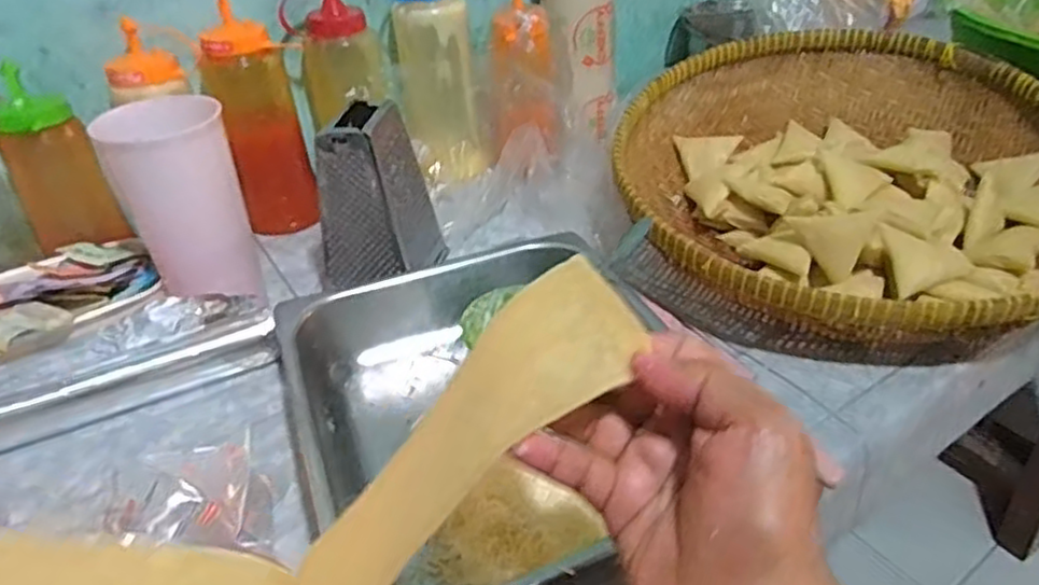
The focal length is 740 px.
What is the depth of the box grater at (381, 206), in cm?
66.0
